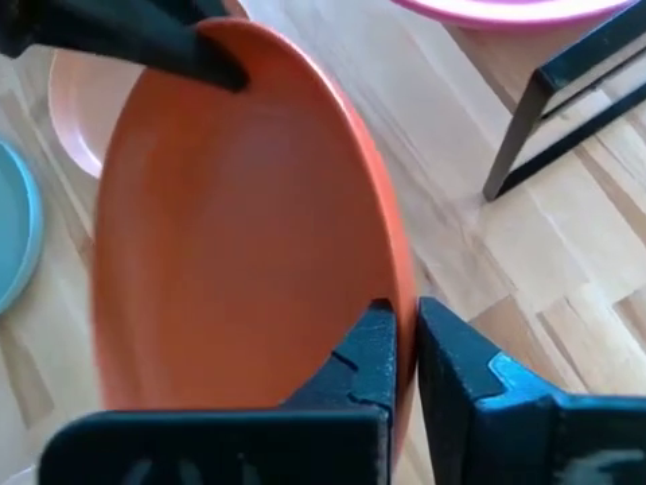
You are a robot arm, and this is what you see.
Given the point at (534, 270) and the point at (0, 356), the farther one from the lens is the point at (0, 356).
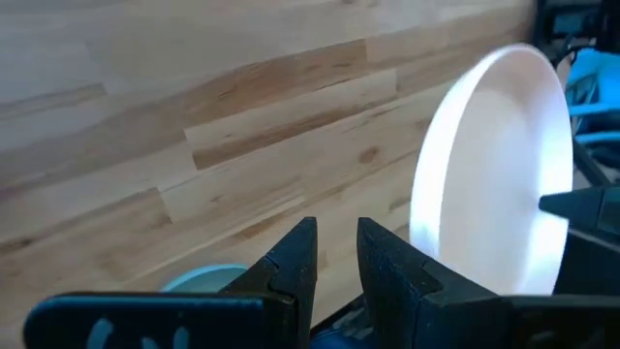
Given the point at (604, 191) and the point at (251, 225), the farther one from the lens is the point at (251, 225).
